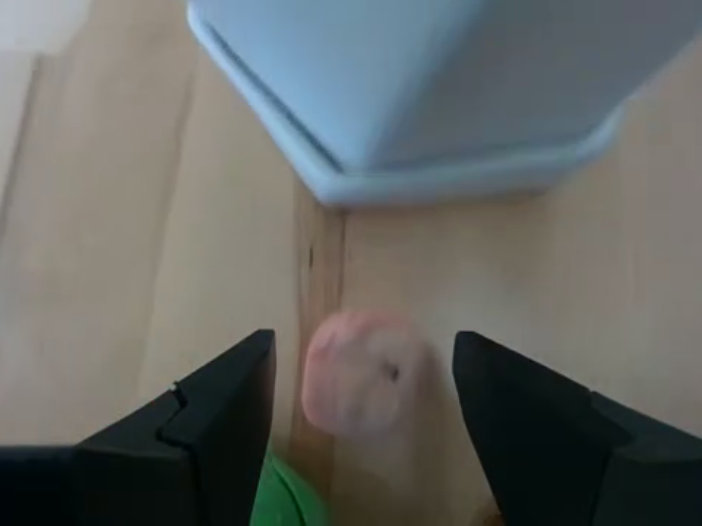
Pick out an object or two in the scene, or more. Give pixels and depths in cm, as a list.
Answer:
- green leaf (290, 496): 11.1 cm

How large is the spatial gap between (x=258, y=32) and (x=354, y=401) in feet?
0.298

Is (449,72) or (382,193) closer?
(449,72)

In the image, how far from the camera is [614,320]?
134mm

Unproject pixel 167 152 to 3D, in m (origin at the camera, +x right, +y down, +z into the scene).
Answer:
(-0.058, -0.035, 0.146)

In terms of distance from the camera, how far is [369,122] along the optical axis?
10.5 cm

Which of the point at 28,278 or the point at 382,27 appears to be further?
the point at 28,278

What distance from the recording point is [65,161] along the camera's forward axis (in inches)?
5.71

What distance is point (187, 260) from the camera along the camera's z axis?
5.41 inches

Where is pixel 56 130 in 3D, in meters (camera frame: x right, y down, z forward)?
(-0.096, -0.043, 0.148)

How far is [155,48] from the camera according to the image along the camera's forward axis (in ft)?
0.510

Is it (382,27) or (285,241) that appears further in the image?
(285,241)

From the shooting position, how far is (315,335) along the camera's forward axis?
0.132m

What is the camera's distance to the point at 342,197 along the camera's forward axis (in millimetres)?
130

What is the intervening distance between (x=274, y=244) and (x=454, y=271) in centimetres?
5.3

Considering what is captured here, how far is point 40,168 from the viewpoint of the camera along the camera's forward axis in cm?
14.4

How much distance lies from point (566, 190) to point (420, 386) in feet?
0.237

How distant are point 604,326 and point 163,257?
12.7 centimetres
